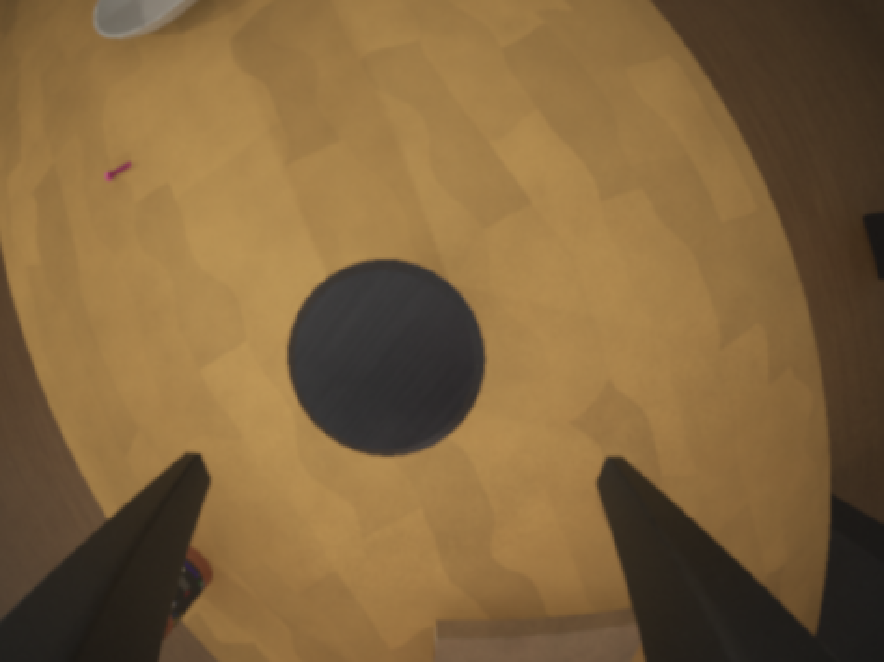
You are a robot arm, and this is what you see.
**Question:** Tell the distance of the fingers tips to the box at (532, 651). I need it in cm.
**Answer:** 27.9

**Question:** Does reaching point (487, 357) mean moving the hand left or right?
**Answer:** right

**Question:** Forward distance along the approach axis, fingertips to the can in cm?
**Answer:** 4.4

